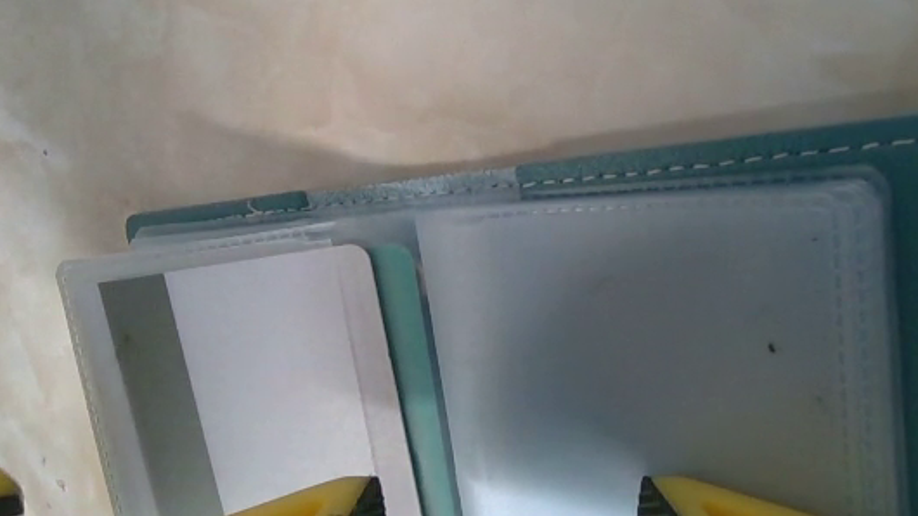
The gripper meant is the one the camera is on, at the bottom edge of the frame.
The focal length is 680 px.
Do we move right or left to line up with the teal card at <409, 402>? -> Confirmed: left.
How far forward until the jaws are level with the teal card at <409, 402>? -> 1.8 centimetres more.
